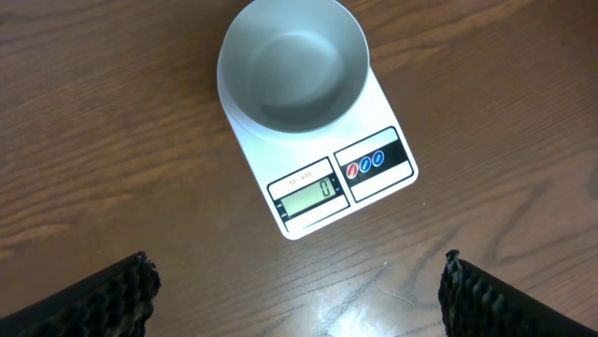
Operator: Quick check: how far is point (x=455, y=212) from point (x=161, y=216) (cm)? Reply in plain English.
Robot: As the crow flies, point (x=455, y=212) to point (x=161, y=216) is 31 cm.
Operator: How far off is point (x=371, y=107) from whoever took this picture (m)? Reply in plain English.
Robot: From the lens, point (x=371, y=107) is about 0.30 m away.
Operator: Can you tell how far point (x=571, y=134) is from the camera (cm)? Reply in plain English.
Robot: From where the picture was taken, point (x=571, y=134) is about 33 cm away.
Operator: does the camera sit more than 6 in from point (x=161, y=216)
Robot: Yes.
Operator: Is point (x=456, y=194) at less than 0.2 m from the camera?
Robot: No.
